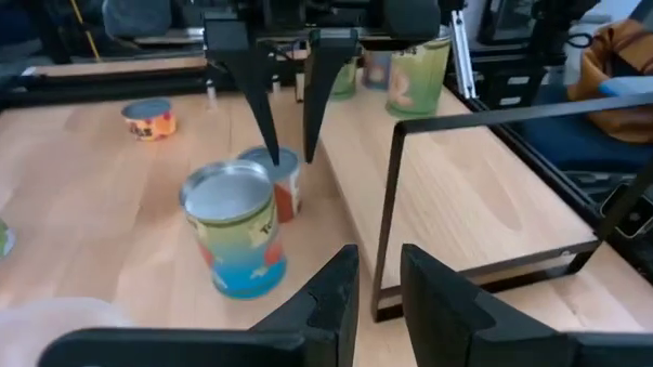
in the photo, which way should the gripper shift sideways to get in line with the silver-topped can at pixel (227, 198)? Left
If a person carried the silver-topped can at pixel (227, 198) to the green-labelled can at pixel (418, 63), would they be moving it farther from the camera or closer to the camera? Farther
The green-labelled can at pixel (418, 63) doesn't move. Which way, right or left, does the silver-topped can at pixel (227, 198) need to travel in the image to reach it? Right
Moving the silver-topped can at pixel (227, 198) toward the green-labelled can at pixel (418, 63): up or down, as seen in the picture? Up
